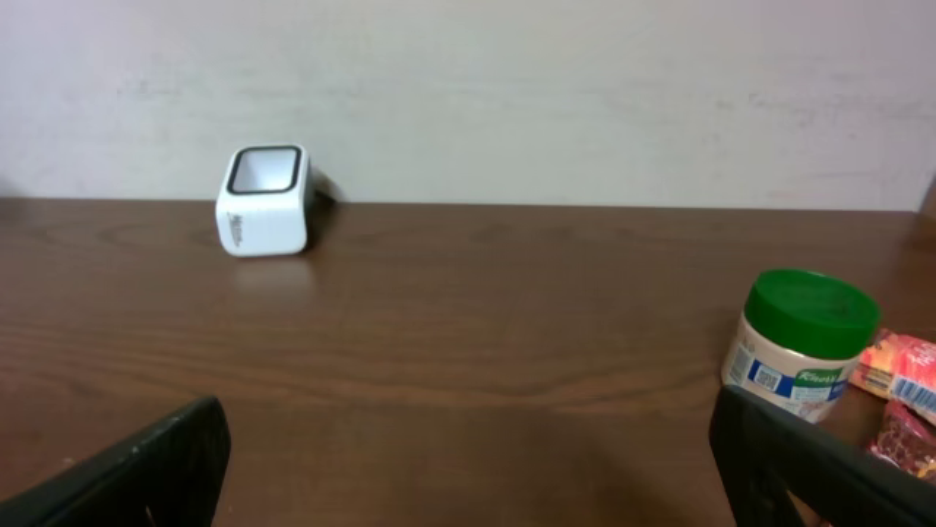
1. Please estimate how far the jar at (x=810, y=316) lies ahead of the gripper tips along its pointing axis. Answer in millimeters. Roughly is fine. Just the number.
166
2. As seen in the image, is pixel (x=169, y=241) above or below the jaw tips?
above
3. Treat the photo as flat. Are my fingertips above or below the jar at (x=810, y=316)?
below
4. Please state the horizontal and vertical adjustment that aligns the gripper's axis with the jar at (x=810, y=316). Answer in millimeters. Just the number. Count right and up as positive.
(201, -72)
